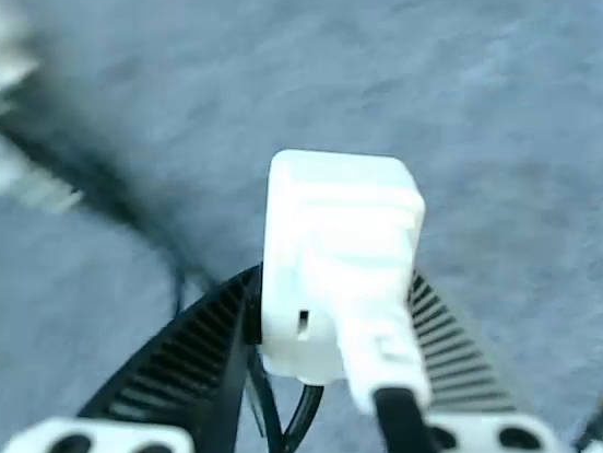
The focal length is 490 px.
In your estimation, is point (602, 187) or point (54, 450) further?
point (602, 187)

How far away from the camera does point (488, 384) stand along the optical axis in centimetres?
8.7

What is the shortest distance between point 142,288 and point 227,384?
111 millimetres

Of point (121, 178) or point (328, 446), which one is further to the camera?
point (328, 446)

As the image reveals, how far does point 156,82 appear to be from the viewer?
15.7 cm

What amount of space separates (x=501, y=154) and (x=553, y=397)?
0.112 meters

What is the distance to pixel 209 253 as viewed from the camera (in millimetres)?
186

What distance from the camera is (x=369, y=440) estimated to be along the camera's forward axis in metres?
0.224

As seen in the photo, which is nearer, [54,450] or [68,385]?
[54,450]

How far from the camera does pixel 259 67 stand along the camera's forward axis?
0.503 feet

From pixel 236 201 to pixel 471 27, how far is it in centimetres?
9.4

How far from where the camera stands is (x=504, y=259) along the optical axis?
181 millimetres

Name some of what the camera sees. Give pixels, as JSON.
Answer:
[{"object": "black cord", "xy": [394, 416]}]

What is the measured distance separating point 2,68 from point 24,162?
0.032m

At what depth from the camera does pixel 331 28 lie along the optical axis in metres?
0.147

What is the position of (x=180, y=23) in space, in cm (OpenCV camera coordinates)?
(-3.6, -6.1, 14.8)

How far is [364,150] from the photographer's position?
0.165m

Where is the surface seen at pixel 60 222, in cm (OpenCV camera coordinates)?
(-8.9, -0.1, 18.3)
